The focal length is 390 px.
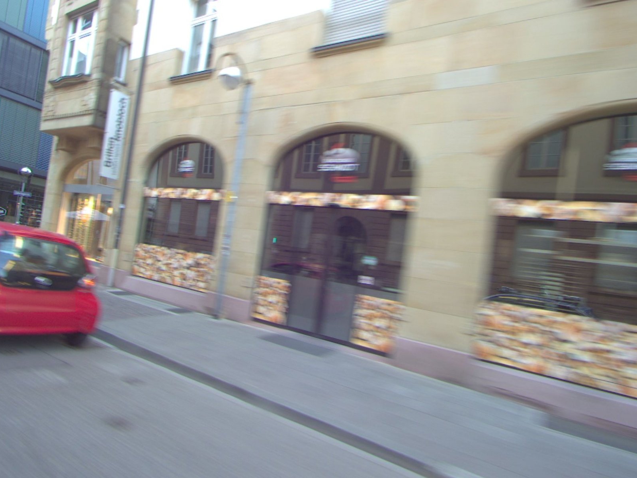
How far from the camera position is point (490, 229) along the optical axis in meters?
5.59

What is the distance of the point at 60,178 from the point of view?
472 inches

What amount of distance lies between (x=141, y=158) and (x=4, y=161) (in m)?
16.7

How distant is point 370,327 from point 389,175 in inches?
175

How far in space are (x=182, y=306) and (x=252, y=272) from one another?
2017 mm

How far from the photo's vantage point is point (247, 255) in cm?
766

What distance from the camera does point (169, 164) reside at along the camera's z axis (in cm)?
1053

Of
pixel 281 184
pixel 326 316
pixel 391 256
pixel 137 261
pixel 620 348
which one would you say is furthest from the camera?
pixel 391 256

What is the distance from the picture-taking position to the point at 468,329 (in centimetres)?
550

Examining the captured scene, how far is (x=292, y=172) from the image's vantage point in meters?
10.9

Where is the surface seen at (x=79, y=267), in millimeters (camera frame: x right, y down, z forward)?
(-3246, 376, 5177)

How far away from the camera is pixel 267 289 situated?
7.60 metres

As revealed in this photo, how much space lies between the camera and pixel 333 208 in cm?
703

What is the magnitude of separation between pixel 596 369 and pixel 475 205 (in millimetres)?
2411

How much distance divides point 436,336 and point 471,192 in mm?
2035

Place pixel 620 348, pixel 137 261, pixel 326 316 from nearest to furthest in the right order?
1. pixel 620 348
2. pixel 326 316
3. pixel 137 261

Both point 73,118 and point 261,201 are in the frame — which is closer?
point 261,201

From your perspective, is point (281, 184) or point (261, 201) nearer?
point (261, 201)

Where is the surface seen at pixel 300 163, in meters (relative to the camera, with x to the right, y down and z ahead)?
(-0.47, -1.81, 9.96)

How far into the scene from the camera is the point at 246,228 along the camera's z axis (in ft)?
25.4

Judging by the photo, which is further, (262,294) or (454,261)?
(262,294)

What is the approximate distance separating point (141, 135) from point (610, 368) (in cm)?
1031

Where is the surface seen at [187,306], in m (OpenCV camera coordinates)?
(-2.83, 1.40, 8.30)
